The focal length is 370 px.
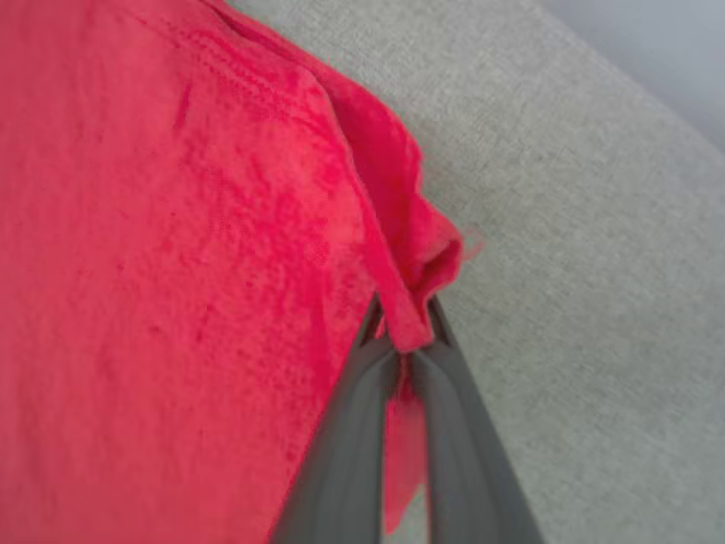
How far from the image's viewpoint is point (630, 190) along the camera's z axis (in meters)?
0.147

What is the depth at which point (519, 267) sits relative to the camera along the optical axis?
0.144 meters

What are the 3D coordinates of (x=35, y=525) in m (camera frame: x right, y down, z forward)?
(-0.131, 0.101, 0.150)

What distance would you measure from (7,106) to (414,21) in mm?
162

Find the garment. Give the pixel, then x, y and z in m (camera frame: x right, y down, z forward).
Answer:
[128,265], at (-0.089, -0.003, 0.148)

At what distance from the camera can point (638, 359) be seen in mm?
146

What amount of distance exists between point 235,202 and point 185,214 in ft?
0.063

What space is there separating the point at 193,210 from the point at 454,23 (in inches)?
5.12

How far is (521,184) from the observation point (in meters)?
0.145

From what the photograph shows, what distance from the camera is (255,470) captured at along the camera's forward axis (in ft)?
0.493

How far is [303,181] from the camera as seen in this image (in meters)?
0.149

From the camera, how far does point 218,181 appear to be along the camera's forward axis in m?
0.149

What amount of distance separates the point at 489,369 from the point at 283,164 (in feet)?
0.383

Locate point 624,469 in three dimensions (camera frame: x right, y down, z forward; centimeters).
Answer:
(11.5, 8.7, 14.9)

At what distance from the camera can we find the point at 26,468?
149mm
